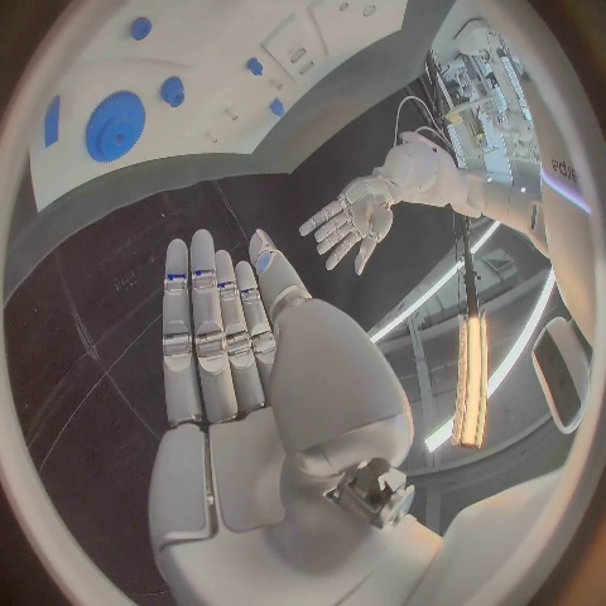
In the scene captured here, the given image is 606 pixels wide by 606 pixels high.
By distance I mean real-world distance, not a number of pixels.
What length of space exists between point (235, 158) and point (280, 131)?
3.82 inches

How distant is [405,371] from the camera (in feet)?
8.321

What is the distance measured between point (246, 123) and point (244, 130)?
1.3 centimetres

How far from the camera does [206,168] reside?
204 mm

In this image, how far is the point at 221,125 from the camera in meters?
0.149

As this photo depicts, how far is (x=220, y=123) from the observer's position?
144 mm

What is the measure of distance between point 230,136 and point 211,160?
41 mm

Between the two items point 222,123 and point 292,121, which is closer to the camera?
point 222,123

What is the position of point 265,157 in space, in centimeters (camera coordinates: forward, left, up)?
(31.9, 6.8, 25.4)

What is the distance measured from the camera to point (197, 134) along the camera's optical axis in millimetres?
133

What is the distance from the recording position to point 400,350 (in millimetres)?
2919

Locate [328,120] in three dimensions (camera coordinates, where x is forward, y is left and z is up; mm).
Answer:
(318, -78, 352)

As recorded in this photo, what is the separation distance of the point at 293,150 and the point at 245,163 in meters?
0.163

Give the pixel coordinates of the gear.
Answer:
(114, 126)

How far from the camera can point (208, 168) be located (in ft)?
0.686

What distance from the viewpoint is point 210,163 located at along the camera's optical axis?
0.660 feet
